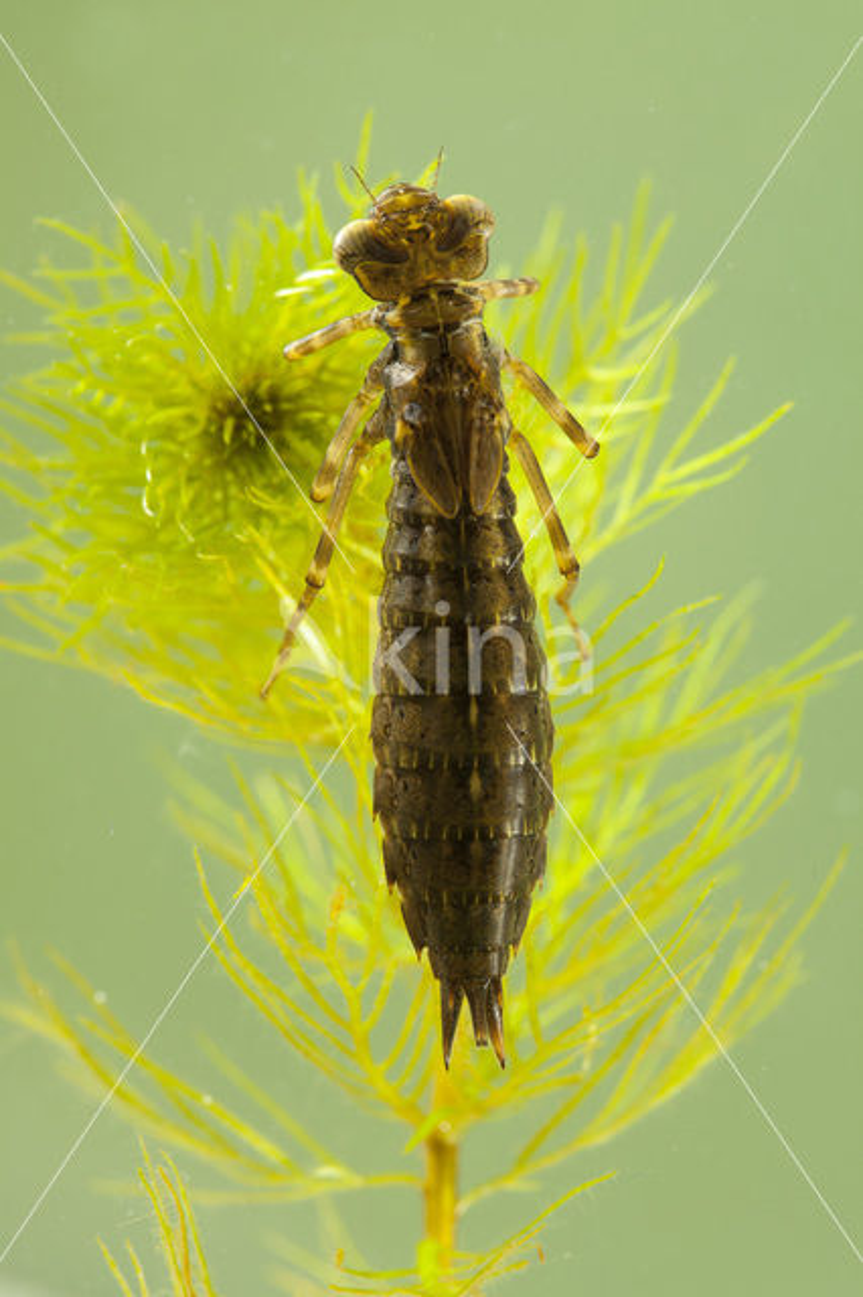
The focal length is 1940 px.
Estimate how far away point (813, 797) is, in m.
0.112
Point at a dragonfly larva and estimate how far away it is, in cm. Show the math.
Pixel: (450, 592)
Opposite edges: (414, 185), (481, 1042)
Span in pixels = √((481 − 414)² + (1042 − 185)²) = 860 px
Actual span ≈ 4.1 cm
Depth = focal length × actual span ÷ span in pixels = 1940 × 4.1 ÷ 860 = 9.2 cm
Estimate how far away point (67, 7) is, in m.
0.114
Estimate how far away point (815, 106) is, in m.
0.112
